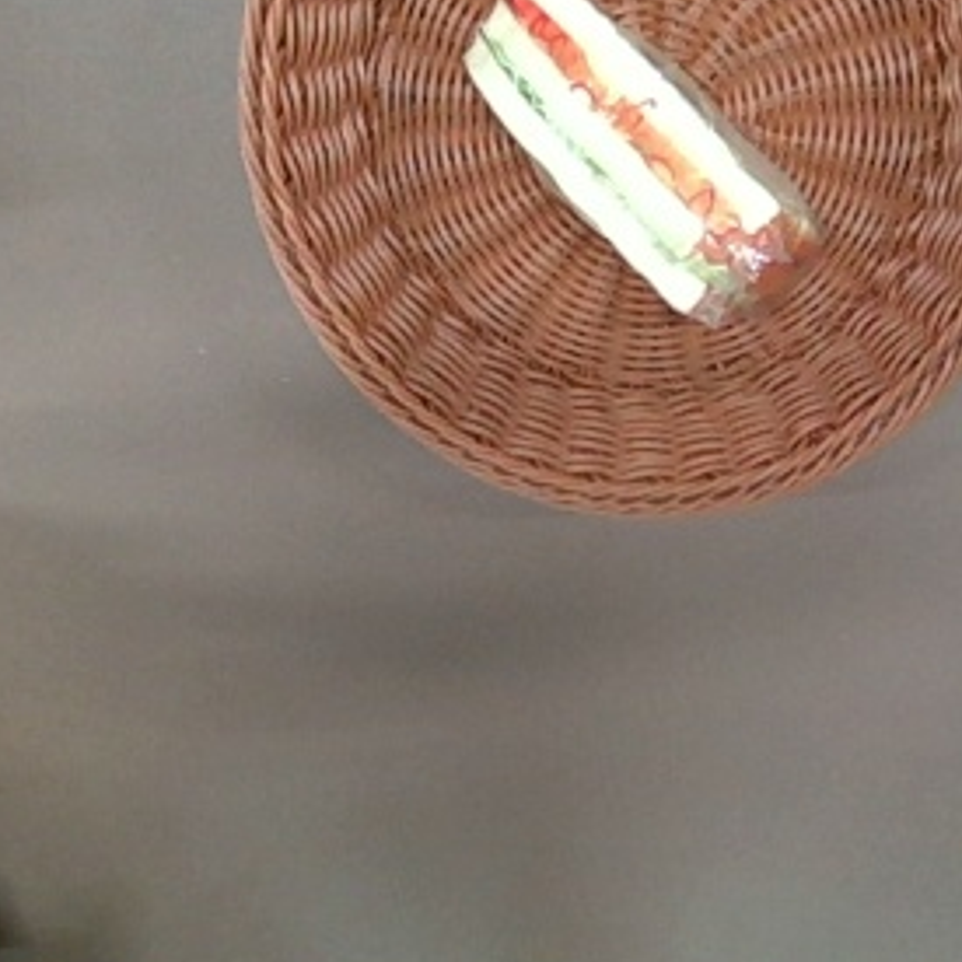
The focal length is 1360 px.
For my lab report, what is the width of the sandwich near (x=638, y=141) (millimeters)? 56 mm.
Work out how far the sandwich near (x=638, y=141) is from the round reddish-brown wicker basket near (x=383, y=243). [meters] 0.138 m.
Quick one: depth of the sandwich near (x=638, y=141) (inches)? 17.4 in.
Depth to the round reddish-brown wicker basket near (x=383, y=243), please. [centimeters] 53.4 cm.
